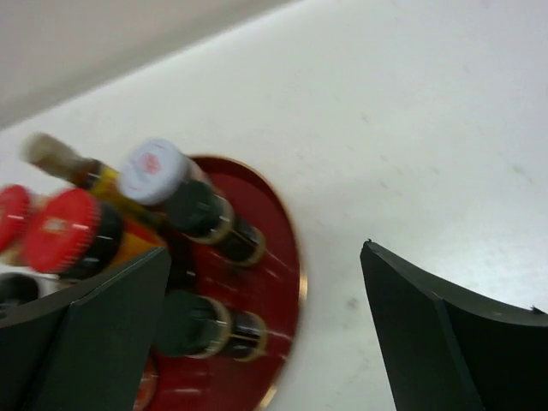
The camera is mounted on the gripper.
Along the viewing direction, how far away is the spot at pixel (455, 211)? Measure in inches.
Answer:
10.9in
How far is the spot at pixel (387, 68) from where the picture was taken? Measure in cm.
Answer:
36.5cm
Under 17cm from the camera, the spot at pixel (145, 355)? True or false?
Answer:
True
